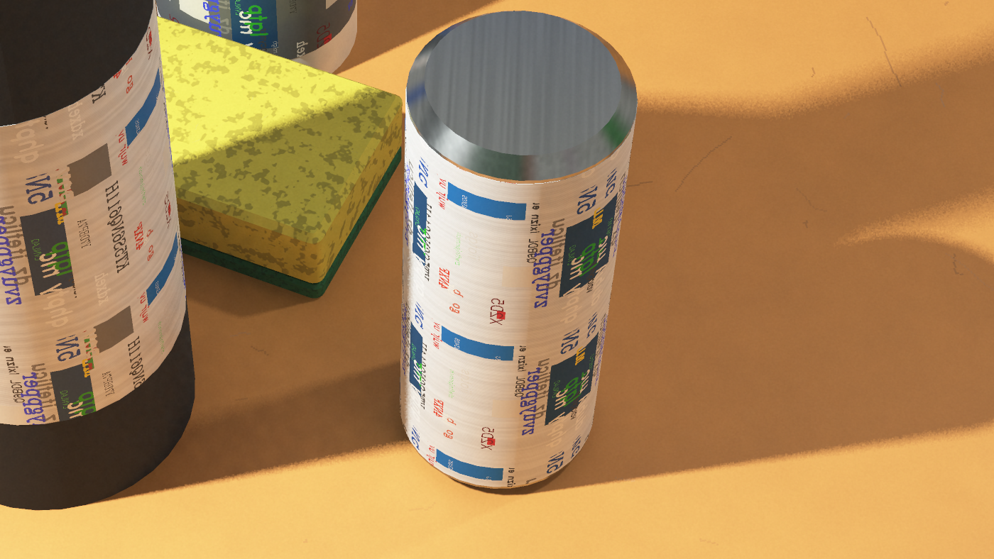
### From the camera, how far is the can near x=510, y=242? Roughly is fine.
51 cm

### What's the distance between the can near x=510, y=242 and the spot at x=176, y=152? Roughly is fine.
15 cm

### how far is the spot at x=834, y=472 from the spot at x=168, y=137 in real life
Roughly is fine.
20 cm

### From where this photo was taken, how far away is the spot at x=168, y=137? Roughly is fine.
53 cm

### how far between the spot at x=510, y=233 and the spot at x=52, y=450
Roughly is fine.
14 cm

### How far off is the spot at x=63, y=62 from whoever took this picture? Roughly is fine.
46 cm

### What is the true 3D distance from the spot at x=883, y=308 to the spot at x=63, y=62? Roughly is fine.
27 cm

